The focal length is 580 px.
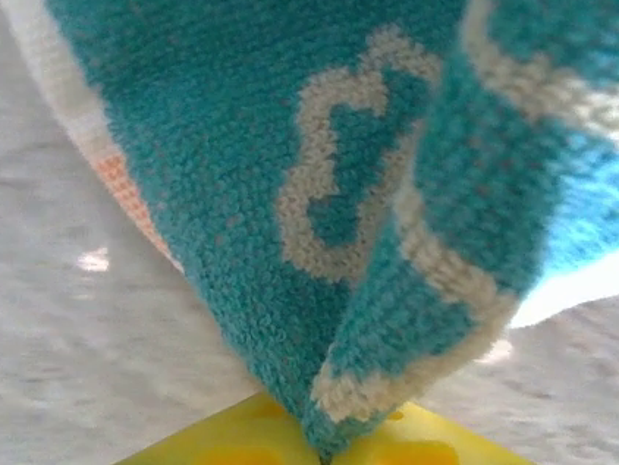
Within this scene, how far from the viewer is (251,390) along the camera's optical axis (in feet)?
0.311

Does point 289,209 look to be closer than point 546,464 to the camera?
Yes

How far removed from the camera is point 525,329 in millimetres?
93

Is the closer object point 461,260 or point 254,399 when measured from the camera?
point 461,260

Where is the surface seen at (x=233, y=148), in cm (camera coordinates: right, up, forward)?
(-1.0, 1.1, 7.4)

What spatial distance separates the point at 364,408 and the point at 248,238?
0.026 meters

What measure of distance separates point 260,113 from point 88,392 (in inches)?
2.11

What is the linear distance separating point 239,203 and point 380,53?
0.026 metres

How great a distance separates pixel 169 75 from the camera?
0.073 metres

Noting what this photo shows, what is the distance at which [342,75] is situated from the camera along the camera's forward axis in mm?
73

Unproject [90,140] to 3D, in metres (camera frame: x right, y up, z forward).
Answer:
(-0.029, 0.012, 0.076)

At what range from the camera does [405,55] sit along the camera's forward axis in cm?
7.2

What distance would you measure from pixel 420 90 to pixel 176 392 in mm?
60

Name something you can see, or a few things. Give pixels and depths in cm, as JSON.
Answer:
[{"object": "towel", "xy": [279, 69], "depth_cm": 7.3}]

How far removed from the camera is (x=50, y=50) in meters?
0.072

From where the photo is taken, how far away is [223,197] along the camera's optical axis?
7.5cm

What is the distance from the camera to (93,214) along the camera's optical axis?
0.272 feet
